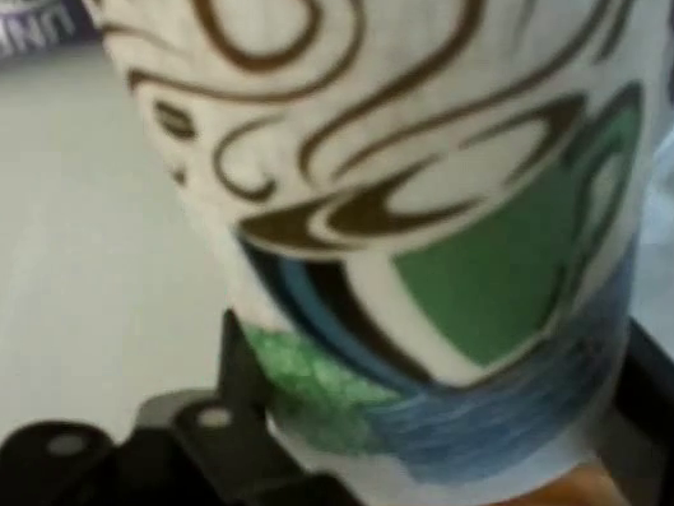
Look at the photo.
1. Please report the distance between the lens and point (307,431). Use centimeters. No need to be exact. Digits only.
13
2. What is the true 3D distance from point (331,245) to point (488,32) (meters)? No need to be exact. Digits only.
0.03
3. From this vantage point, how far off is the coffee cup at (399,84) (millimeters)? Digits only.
83
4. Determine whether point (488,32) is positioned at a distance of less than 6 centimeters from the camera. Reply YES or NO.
NO.
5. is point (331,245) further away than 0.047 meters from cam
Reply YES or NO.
YES.
